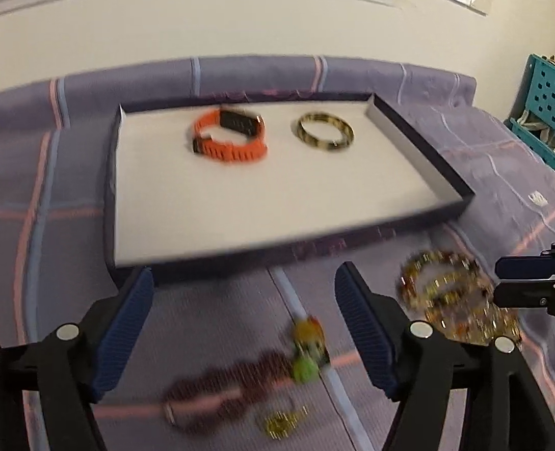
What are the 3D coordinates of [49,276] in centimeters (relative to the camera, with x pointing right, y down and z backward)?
(-14.6, 3.9, -16.3)

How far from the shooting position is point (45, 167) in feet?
0.73

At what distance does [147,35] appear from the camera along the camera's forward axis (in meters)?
0.28

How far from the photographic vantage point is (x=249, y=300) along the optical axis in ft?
0.62

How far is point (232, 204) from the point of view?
23.6cm

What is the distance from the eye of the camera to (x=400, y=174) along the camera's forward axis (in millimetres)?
298

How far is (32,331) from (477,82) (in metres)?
0.84

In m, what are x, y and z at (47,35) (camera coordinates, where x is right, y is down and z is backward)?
(-0.252, -0.204, -0.227)

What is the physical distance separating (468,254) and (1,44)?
1.736ft

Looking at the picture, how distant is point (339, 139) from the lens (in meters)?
0.32

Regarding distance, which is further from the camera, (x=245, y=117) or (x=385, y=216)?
(x=245, y=117)

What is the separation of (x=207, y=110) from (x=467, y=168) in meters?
0.31

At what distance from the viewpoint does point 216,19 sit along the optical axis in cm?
30.2

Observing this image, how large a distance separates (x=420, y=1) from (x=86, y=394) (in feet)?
1.90

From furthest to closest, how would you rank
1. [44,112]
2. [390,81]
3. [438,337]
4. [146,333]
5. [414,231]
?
[390,81], [44,112], [414,231], [146,333], [438,337]

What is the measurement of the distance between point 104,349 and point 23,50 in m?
0.36

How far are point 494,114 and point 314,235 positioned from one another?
0.83 m

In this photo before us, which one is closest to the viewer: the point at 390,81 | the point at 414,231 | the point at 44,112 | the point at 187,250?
the point at 187,250

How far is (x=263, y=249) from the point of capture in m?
0.18

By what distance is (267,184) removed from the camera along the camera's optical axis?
25.5 cm

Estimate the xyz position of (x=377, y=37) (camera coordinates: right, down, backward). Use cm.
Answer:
(16.3, -27.9, -40.1)

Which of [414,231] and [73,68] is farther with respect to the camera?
[73,68]

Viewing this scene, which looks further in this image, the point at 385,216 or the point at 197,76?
the point at 197,76
